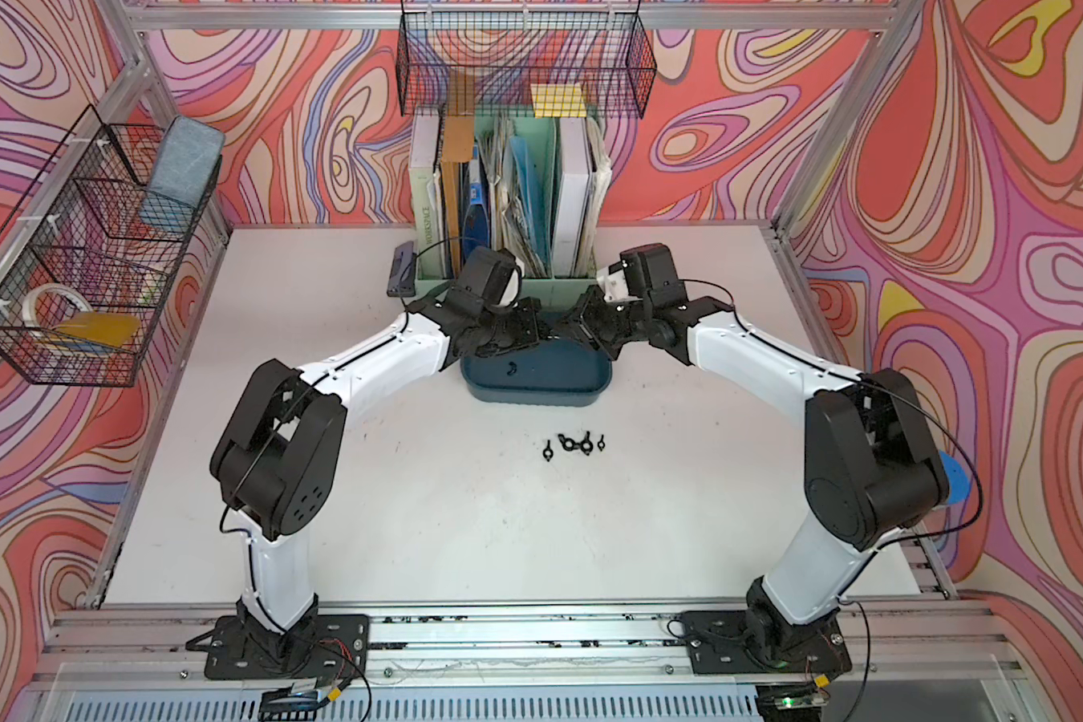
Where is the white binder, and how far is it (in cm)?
(573, 172), 93.7 cm
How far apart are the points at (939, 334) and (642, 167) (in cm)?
55.5
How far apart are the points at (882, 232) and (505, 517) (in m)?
0.764
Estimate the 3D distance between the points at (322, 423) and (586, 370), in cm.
60.9
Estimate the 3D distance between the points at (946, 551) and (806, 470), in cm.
56.3
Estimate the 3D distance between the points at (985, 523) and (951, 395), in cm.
16.8
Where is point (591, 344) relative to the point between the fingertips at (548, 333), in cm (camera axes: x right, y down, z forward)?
5.6, 1.2, -5.3
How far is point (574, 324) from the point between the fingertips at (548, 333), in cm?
9.1
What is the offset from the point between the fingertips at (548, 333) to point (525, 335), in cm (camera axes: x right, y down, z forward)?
-4.3, -0.5, -9.3
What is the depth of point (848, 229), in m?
1.062
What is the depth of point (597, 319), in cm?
81.7
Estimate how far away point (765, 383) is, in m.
0.573
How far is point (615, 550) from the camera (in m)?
0.831
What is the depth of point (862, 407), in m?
0.523
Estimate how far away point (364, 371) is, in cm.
55.4
